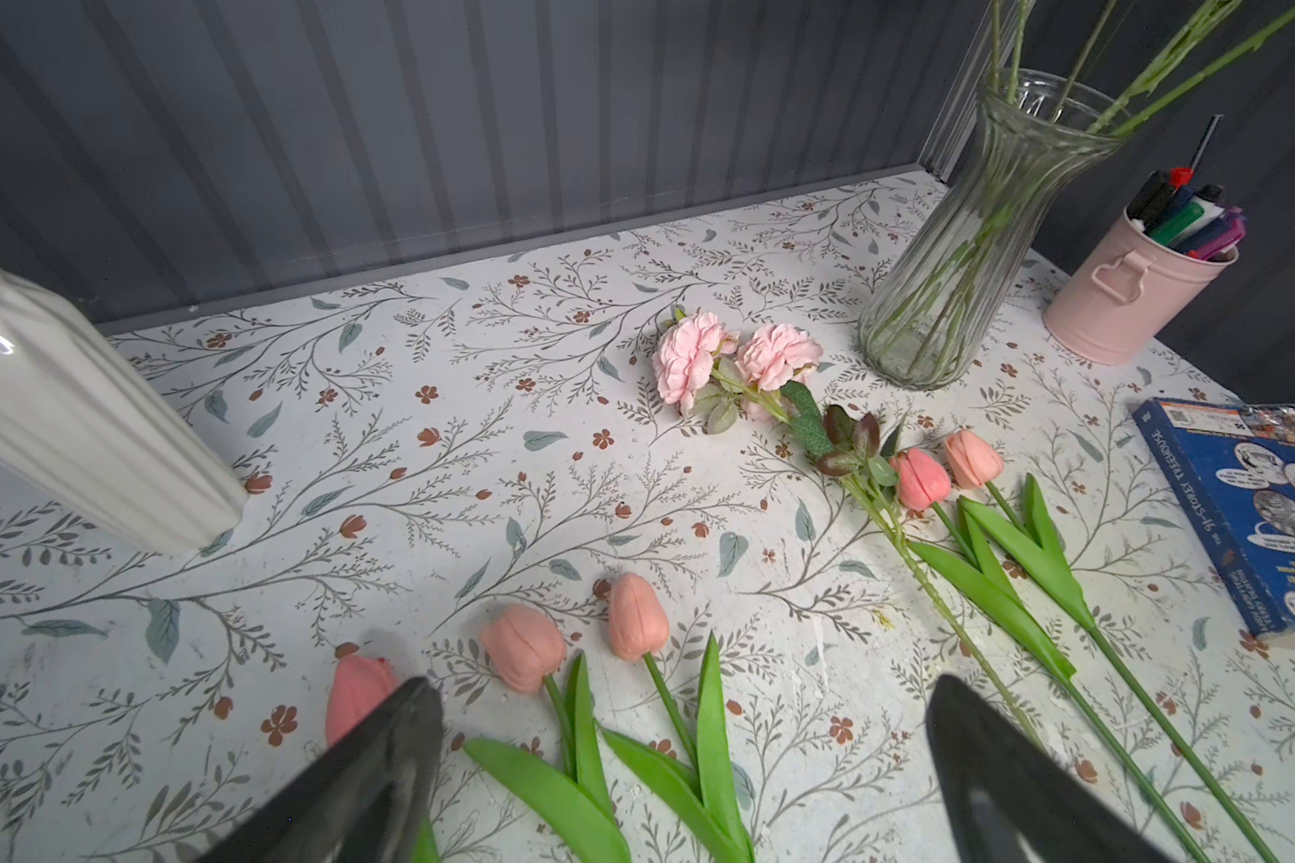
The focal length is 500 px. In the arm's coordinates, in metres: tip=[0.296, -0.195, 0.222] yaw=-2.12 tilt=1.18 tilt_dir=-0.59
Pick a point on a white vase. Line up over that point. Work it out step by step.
White vase: at (87, 465)
Where the gripper would land: (638, 809)
Offset right in the image ≈ -0.270 m
Offset up in the image ≈ 0.115 m
Image right, in the arm's axes = (cos(yaw), sin(yaw)) = (cos(-2.12), sin(-2.12)) = (-0.522, -0.853)
Image up, in the arm's axes = (-sin(yaw), cos(yaw)) = (0.853, -0.522)
Move = offset right × image right + offset up × image up = -0.270 × (-0.522, -0.853) + 0.115 × (0.853, -0.522) = (0.239, 0.170) m
Target = tip + move = (0.296, -0.195) + (0.239, 0.170) = (0.535, -0.025) m
Length of the move = √(0.239² + 0.170²) = 0.293 m
Lined up to begin with (within 0.02 m)? 0.293 ≥ 0.02, so no
